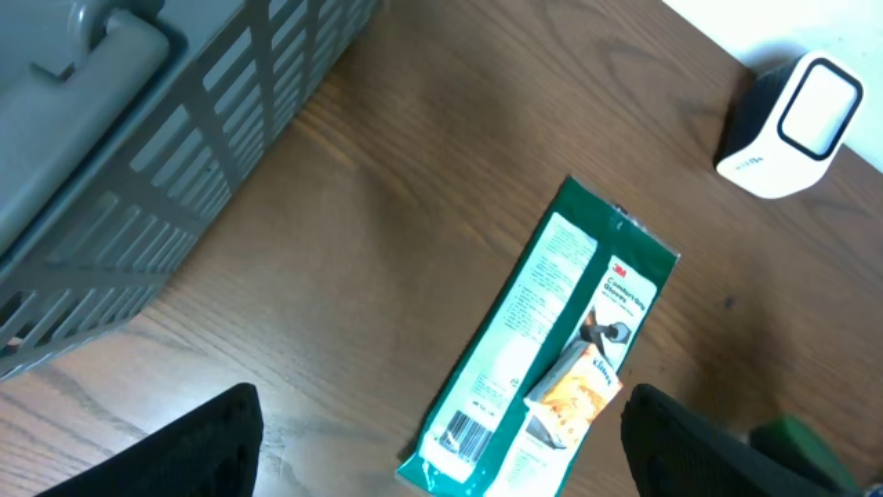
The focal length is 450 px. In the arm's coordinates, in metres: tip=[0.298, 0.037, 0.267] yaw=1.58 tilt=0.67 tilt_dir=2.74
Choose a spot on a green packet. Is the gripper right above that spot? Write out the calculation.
Green packet: pixel (593, 267)
Going straight down, the gripper lands at: (338, 339)
Gap right in the picture ≈ 0.227 m
Gap up in the picture ≈ 0.064 m
Picture right, in the arm's axes = (cos(yaw), sin(yaw)) = (cos(1.58), sin(1.58)) = (-0.009, 1.000)
Picture up, in the arm's axes = (-sin(yaw), cos(yaw)) = (-1.000, -0.009)
Move = gap right × picture right + gap up × picture up = 0.227 × (-0.009, 1.000) + 0.064 × (-1.000, -0.009) = (-0.066, 0.226) m
Target = tip + move = (0.298, 0.037) + (-0.066, 0.226) = (0.232, 0.263) m
Distance to move = √((-0.066)² + 0.226²) = 0.235 m
Lined up (within 0.02 m)? 0.235 ≥ 0.02, so no
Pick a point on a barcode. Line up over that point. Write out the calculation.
Barcode: pixel (464, 441)
Going straight down, the gripper lands at: (338, 339)
Gap right in the picture ≈ 0.100 m
Gap up in the picture ≈ -0.081 m
Picture right, in the arm's axes = (cos(yaw), sin(yaw)) = (cos(1.58), sin(1.58)) = (-0.009, 1.000)
Picture up, in the arm's axes = (-sin(yaw), cos(yaw)) = (-1.000, -0.009)
Move = gap right × picture right + gap up × picture up = 0.100 × (-0.009, 1.000) + (-0.081) × (-1.000, -0.009) = (0.080, 0.101) m
Target = tip + move = (0.298, 0.037) + (0.080, 0.101) = (0.378, 0.138) m
Distance to move = √(0.080² + 0.101²) = 0.129 m
Lined up before moving (within 0.02 m)? 0.129 ≥ 0.02, so no
